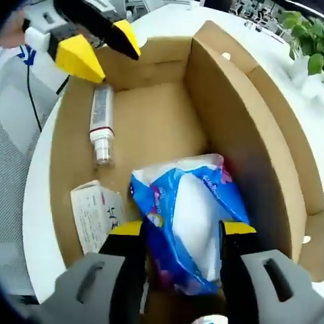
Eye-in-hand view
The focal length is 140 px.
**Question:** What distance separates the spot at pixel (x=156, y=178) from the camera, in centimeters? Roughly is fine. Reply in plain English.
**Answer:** From the viewpoint of this photo, the spot at pixel (x=156, y=178) is 12cm away.

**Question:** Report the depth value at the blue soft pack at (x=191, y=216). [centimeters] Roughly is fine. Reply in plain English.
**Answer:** The blue soft pack at (x=191, y=216) is at a depth of 10cm.

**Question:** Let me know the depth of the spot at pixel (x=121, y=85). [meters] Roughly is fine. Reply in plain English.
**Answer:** In camera coordinates, the spot at pixel (x=121, y=85) has a depth of 0.19m.

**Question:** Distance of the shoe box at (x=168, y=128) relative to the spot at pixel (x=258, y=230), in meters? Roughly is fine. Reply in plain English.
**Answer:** The shoe box at (x=168, y=128) lies at a distance from the spot at pixel (x=258, y=230) of about 0.16m.

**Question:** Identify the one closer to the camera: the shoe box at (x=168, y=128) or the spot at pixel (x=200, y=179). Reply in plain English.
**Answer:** Weighing the shoe box at (x=168, y=128) against the spot at pixel (x=200, y=179) for camera distance, the nearer is the spot at pixel (x=200, y=179).

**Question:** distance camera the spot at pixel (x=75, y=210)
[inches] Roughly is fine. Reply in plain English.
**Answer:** The spot at pixel (x=75, y=210) sits 4in from the camera.

